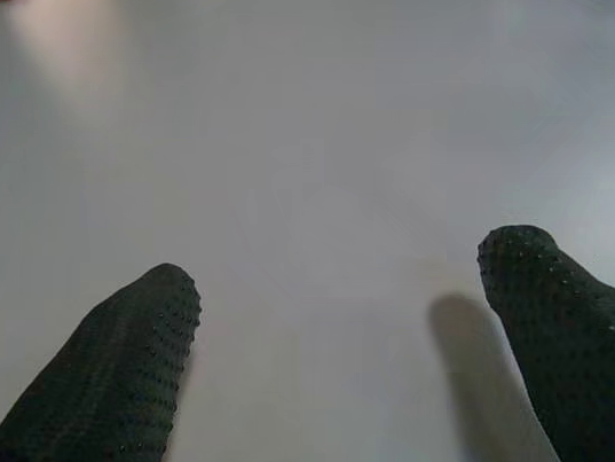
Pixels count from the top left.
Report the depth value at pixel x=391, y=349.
Around 112 mm
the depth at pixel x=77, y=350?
Around 65 mm
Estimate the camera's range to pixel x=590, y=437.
Around 65 mm
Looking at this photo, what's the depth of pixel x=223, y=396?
Around 106 mm
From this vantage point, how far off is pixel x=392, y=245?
Around 136 mm
